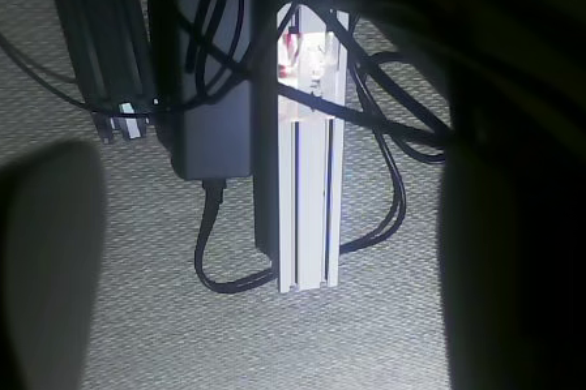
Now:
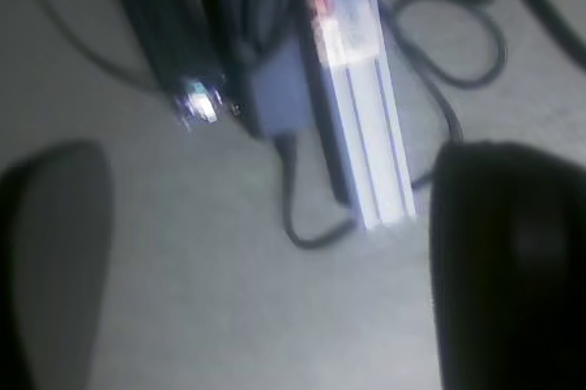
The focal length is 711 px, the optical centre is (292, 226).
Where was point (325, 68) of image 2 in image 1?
[274, 116]
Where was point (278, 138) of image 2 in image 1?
[205, 178]
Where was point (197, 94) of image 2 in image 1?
[124, 115]
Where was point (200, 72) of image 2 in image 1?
[132, 93]
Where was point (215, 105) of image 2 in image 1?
[143, 128]
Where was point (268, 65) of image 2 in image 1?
[210, 102]
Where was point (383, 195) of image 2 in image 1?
[306, 255]
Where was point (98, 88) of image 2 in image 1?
[9, 85]
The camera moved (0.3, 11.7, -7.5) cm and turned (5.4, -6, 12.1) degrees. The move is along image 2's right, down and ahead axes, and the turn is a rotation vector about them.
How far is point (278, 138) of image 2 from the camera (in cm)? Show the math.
Match in image 1: (205, 178)
Lens distortion: small
With the camera's turn undone = (205, 178) rotated by (-5.4, 6, -12.1) degrees = (278, 256)
Disparity in y = 256 - 138 = 118 px
Pixels from centre = 256 - 226 = 30 px
Depth = (focal length · move down - pixels from centre · move ahead) / disparity = (711 · 11.7 - 30 · (-7.5)) / 118 = (8318.7 - (-225)) / 118 = 8543.7 / 118 = 72.4 cm
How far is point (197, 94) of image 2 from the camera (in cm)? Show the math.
Match in image 1: (124, 115)
Lens distortion: small
With the camera's turn undone = (124, 115) rotated by (-5.4, 6, -12.1) degrees = (190, 213)
Disparity in y = 213 - 94 = 119 px
Pixels from centre = 213 - 226 = -13 px
Depth = (focal length · move down - pixels from centre · move ahead) / disparity = (711 · 11.7 - (-13) · (-7.5)) / 119 = (8318.7 - 97.5) / 119 = 8221.2 / 119 = 69.1 cm
